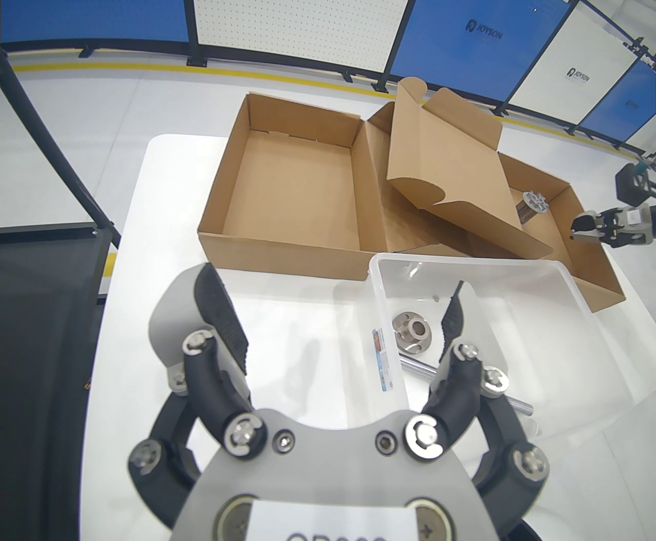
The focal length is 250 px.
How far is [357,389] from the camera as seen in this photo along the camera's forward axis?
28.7 cm

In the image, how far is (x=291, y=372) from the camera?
0.283 metres

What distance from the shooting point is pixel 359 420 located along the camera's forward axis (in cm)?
27.1

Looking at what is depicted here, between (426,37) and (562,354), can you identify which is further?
(426,37)

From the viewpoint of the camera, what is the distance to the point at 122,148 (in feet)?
3.869

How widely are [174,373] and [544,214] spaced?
749mm

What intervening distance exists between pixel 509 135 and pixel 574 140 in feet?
4.048

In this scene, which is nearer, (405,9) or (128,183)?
(128,183)

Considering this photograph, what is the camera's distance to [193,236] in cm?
34.1

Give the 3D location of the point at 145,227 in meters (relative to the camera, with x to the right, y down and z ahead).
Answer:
(-0.250, -0.062, 0.332)

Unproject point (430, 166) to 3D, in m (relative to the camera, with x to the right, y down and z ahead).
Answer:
(0.167, -0.167, 0.383)

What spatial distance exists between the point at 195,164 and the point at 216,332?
1.370ft

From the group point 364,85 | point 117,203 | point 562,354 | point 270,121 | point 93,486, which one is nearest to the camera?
point 93,486

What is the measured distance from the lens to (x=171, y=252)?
0.323 meters

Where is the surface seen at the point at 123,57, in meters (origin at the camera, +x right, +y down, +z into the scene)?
(-1.387, -1.482, 1.522)

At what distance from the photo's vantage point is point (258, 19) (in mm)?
1461

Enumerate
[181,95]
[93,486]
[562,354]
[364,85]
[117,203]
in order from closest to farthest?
[93,486] < [562,354] < [117,203] < [181,95] < [364,85]

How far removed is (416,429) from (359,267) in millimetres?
266

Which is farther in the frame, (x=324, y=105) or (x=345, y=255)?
(x=324, y=105)

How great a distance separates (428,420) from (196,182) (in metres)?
0.439

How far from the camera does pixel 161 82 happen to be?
57.66 inches

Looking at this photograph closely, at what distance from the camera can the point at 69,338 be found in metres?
0.407

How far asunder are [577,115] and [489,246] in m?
3.461
